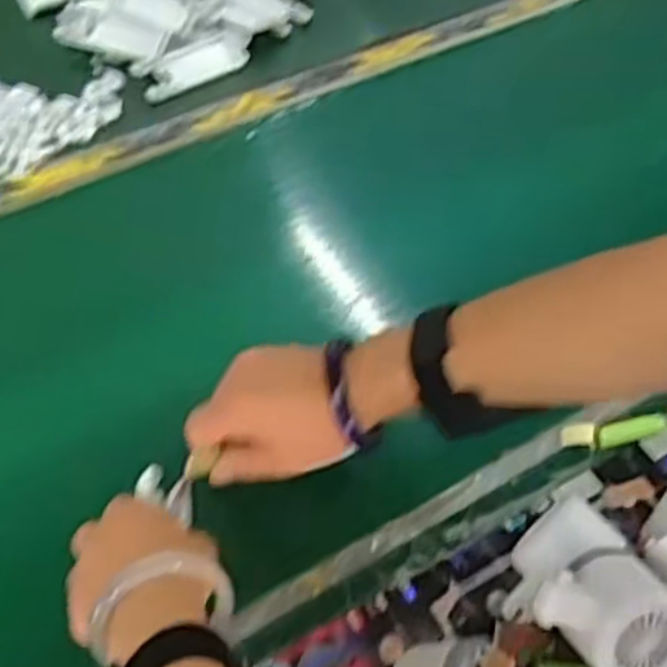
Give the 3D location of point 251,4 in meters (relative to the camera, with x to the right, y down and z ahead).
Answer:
(-0.087, -0.352, 0.936)

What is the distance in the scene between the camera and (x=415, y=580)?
0.567 meters

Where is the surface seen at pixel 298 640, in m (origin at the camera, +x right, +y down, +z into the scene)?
(-0.021, 0.185, 0.549)

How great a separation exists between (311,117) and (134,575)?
0.533 metres

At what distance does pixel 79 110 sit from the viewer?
32.69 inches

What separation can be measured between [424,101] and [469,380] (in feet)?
1.711

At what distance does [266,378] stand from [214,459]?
5.8 cm

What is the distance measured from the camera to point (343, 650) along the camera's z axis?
539mm

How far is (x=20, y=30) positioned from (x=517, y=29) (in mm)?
527

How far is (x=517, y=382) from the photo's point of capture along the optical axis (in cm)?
45.0

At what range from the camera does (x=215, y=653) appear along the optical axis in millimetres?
404

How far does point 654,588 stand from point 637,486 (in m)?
0.107

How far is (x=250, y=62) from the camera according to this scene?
0.882 meters

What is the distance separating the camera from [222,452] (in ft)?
1.749

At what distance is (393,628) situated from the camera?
54.6 centimetres

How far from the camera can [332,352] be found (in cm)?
52.7

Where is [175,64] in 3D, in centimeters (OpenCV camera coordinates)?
(-15.4, -26.5, 86.5)

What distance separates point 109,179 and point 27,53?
0.202 m
